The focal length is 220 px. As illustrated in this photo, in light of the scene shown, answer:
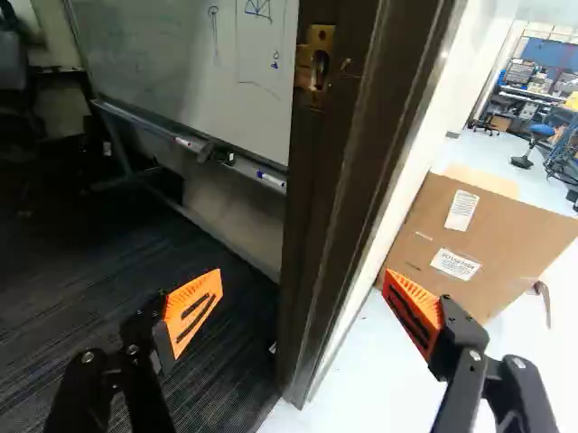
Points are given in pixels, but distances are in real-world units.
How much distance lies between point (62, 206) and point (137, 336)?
7.343 feet

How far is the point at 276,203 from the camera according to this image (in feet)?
3.44

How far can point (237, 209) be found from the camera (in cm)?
129.2

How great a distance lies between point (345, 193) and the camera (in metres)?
0.26

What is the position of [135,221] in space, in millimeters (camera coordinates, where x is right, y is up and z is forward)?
(-1168, 31, 1538)

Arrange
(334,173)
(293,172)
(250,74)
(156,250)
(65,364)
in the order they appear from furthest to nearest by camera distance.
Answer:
(156,250) → (65,364) → (250,74) → (293,172) → (334,173)

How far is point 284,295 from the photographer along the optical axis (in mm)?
482

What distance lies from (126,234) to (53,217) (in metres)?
0.58

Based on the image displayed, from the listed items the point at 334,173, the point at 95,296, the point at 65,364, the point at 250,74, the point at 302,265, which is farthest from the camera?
the point at 95,296

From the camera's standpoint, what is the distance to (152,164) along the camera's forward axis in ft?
7.06

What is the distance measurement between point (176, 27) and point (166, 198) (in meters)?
1.25

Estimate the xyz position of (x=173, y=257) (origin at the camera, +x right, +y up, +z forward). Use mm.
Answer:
(-764, -197, 1329)

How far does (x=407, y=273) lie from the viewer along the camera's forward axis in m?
1.13

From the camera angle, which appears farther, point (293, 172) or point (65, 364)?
point (65, 364)

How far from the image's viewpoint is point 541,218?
2.350 ft

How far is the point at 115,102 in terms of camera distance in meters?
1.31

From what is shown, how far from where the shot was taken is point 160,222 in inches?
61.58

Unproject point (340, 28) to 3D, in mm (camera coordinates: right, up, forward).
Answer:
(37, 171, 182)

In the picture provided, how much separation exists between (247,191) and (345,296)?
0.91 metres

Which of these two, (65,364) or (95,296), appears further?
(95,296)

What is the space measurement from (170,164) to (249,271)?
1.31 meters

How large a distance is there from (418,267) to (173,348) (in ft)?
3.88

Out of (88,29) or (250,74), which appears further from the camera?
(88,29)
